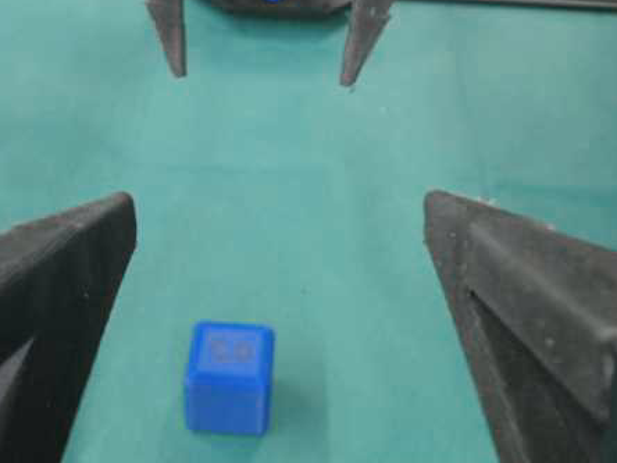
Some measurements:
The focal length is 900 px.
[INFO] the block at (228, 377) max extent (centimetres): 5.5
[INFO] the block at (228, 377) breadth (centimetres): 3.9
